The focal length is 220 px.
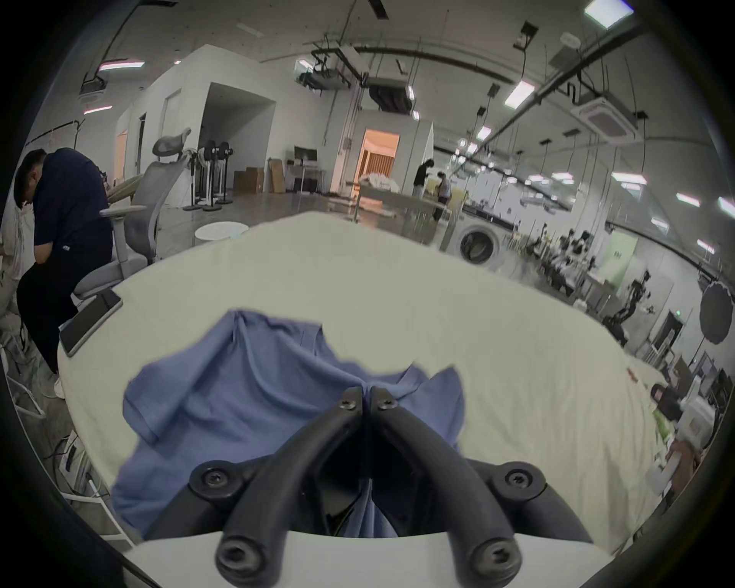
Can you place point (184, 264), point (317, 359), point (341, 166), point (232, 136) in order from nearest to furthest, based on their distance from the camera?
point (317, 359) → point (184, 264) → point (232, 136) → point (341, 166)

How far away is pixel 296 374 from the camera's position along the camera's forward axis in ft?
0.828

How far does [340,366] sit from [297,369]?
6.2 centimetres

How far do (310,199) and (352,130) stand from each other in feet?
10.009

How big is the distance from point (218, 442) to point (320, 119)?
7443mm

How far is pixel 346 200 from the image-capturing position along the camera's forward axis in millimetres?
5993

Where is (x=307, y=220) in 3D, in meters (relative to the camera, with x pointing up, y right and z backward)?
(0.325, -0.267, -0.892)

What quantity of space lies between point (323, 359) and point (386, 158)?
24.842 feet

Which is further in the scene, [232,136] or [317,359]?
[232,136]

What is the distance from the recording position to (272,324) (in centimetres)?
30.5

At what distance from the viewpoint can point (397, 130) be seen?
546.1 cm

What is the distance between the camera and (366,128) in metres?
5.638

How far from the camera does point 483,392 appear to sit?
308mm

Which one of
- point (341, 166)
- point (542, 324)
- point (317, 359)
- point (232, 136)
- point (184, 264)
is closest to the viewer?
point (317, 359)

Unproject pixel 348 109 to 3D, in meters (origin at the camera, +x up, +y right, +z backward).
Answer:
(5.452, -0.577, -4.848)

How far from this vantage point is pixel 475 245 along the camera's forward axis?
2030 millimetres

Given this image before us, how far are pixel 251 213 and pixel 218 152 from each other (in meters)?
1.302

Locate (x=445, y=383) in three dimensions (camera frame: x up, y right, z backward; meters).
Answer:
(-0.138, 0.119, -0.303)

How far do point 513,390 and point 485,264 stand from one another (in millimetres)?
2015

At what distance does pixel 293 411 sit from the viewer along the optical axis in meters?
0.213

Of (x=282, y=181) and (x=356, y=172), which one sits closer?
(x=282, y=181)

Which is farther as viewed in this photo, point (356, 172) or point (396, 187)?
point (356, 172)

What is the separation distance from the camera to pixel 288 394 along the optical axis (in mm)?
230
